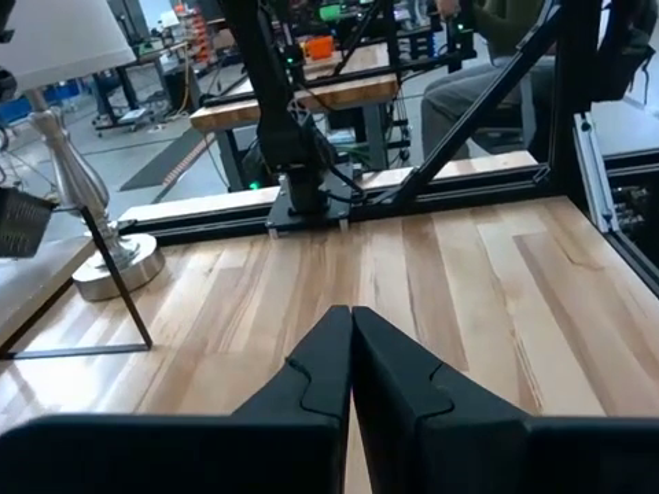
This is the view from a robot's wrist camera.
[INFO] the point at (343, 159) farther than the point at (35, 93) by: 23.3cm
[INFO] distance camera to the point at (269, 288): 56.2cm
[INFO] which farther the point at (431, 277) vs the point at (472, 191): The point at (472, 191)
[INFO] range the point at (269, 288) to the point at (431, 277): 20.0cm
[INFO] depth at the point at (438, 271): 52.9cm
